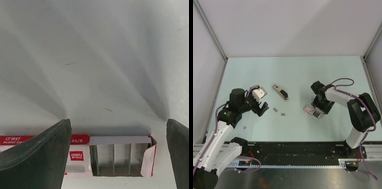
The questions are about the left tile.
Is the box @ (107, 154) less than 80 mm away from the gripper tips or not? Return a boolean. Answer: true
